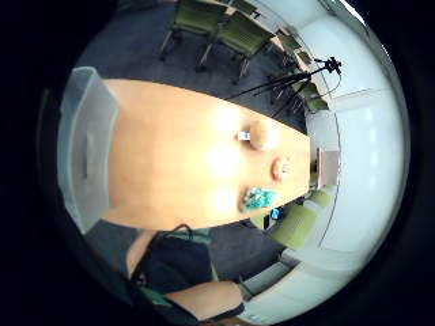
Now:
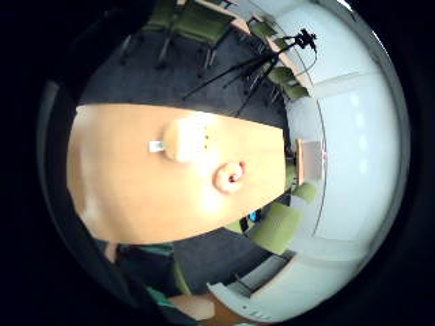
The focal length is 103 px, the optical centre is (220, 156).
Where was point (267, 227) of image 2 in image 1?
[289, 225]
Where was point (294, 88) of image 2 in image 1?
[315, 101]
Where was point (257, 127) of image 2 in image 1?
[295, 133]
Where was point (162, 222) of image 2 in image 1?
[235, 200]
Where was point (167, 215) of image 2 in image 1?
[240, 193]
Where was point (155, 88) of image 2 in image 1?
[196, 89]
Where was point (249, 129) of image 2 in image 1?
[291, 135]
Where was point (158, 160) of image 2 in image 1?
[242, 147]
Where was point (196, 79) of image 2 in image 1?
[231, 85]
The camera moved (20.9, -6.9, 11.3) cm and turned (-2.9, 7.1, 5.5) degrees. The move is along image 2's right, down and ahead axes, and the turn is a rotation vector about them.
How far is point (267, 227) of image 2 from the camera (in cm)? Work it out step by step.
Same point in image 1: (289, 225)
Lens distortion: too large to triangulate
Depth ≈ 82.5 cm
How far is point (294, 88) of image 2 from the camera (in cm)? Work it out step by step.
Same point in image 1: (315, 101)
Lens distortion: too large to triangulate
Depth ≈ 143.1 cm
